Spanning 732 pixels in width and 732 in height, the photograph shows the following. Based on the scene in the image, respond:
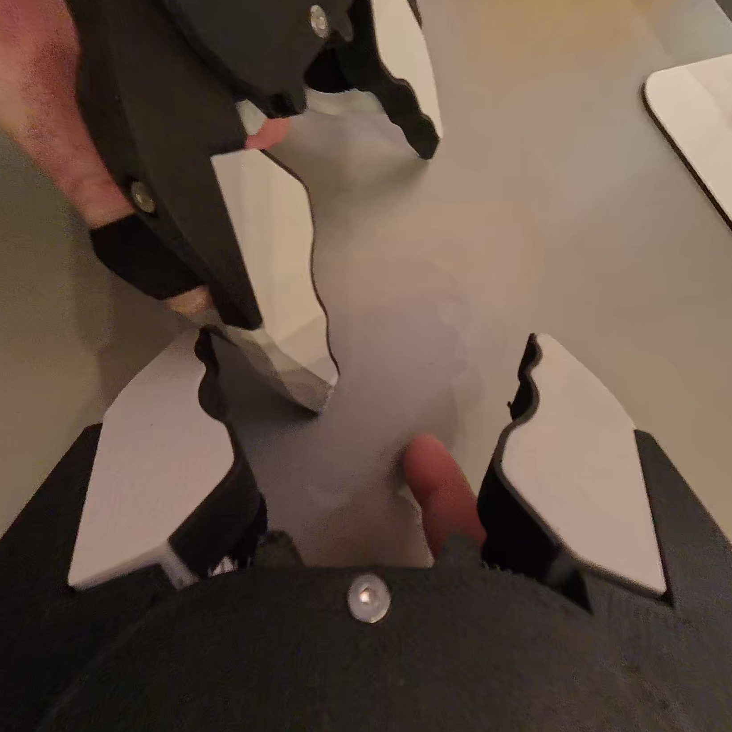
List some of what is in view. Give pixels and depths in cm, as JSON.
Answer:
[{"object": "grey table", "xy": [541, 247], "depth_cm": 19.1}, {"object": "white mat", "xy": [703, 117], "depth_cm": 24.7}]

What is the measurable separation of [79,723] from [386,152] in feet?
0.695

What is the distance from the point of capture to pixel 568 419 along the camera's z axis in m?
0.084

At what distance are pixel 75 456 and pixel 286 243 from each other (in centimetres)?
6.7

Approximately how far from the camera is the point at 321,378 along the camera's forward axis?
4.73 inches

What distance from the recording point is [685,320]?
0.202 meters

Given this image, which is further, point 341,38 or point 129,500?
point 341,38

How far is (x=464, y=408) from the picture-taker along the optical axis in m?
0.160

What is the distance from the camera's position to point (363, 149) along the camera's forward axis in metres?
0.180

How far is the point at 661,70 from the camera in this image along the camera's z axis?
249 mm

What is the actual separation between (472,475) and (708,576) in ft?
0.320

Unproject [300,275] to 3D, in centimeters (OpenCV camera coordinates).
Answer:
(-1.9, -2.6, 10.1)

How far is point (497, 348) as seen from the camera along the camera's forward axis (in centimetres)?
17.1

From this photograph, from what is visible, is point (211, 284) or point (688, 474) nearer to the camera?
point (211, 284)

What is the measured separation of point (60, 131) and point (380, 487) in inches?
5.50

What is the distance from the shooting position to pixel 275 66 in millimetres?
76

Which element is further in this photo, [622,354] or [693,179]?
[693,179]

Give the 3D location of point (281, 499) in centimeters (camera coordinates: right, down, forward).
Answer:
(-3.2, 4.9, 13.5)
